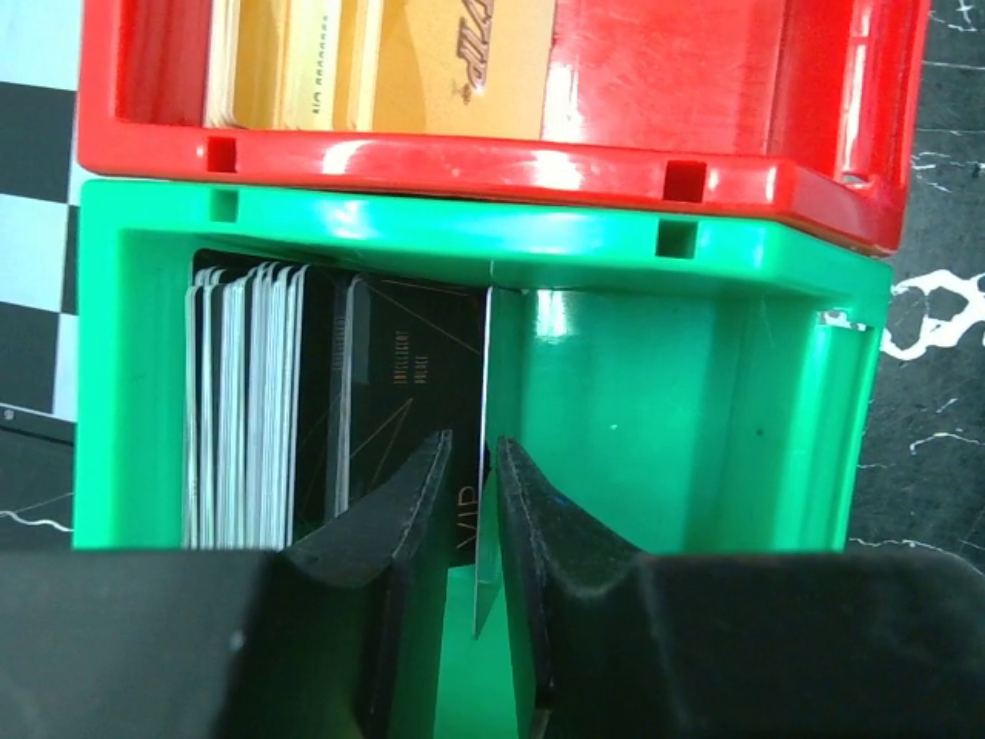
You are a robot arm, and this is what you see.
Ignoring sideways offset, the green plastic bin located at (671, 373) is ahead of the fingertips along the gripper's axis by four centimetres.
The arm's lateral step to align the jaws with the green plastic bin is six centimetres right.
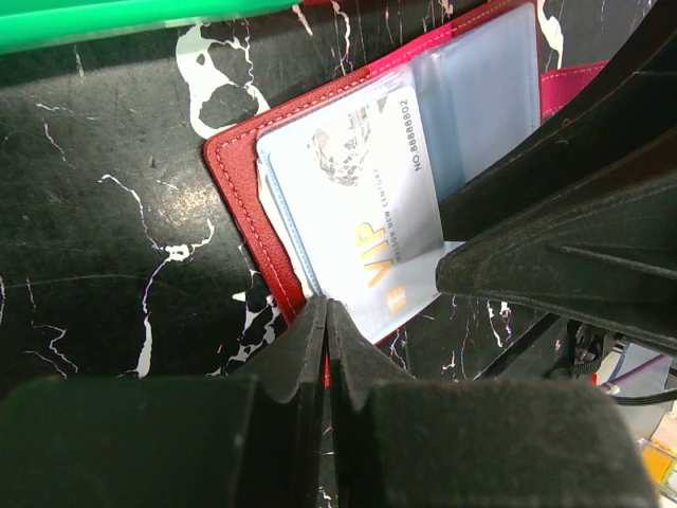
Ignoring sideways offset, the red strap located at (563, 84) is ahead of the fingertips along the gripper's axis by twelve centimetres.
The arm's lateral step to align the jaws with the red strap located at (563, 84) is twelve centimetres right.
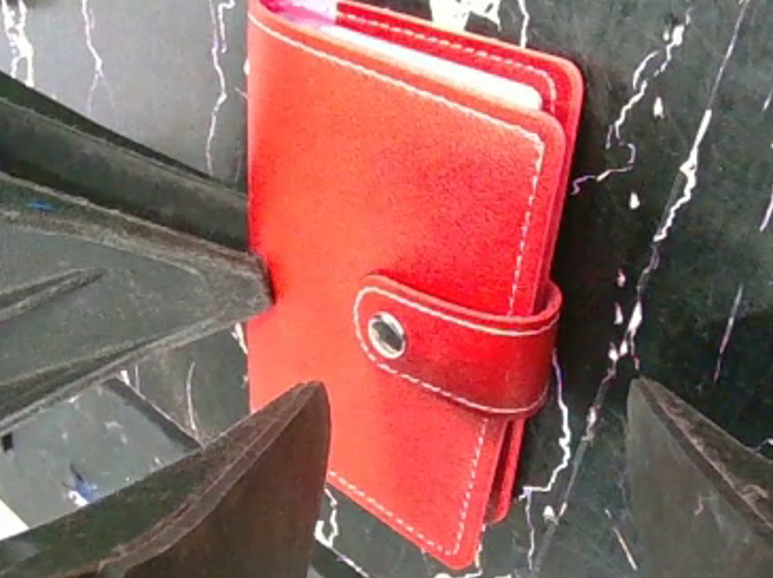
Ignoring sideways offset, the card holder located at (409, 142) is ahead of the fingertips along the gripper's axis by three centimetres.
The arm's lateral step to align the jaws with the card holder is one centimetre left.
